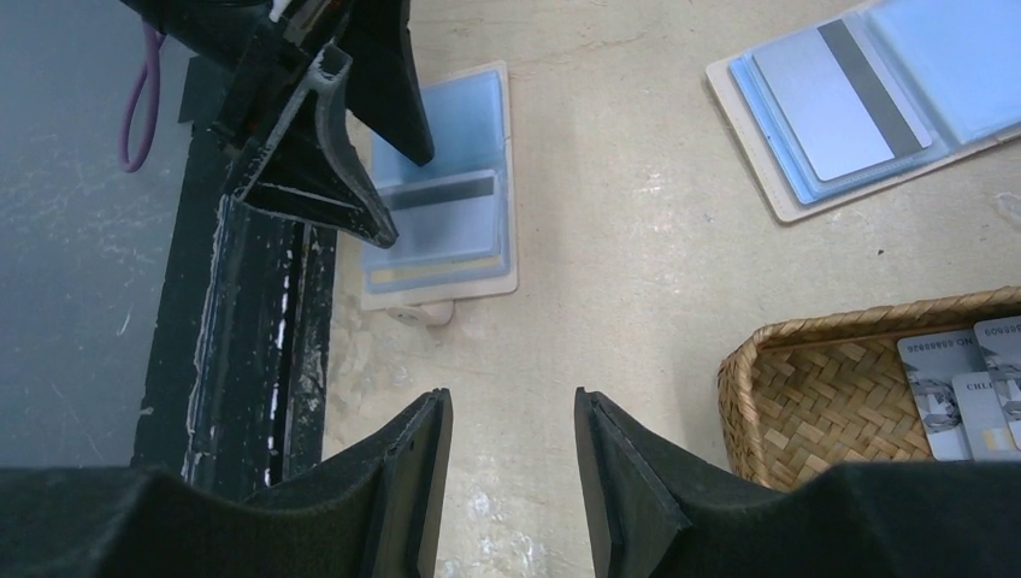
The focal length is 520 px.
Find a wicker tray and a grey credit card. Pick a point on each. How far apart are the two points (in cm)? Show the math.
Wicker tray: pixel (816, 403), depth ≈ 24.1 cm
Grey credit card: pixel (842, 101), depth ≈ 26.7 cm
Offset across the image ≈ 15.3 cm
Depth offset = 26.7 - 24.1 = 2.6 cm
Distance = √(offset across the image² + depth offset²) = √(15.3² + 2.6²) = 15.5 cm
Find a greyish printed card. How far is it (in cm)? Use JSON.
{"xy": [940, 355], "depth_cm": 22.8}
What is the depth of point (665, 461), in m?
0.09
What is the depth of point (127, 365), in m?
0.38
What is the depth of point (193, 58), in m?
0.45
